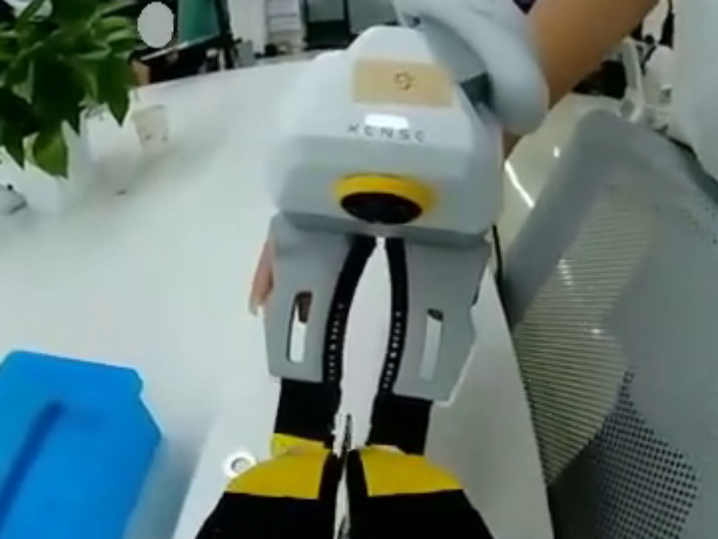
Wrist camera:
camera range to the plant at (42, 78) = 15.0 inches
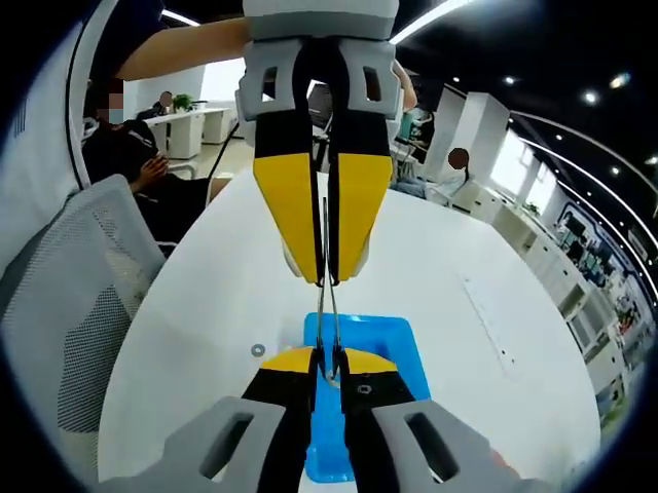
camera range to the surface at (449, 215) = 31.1 inches
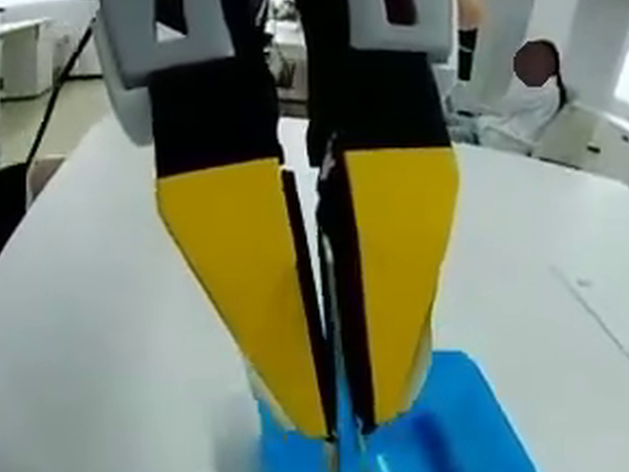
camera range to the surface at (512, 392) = 11.7 inches
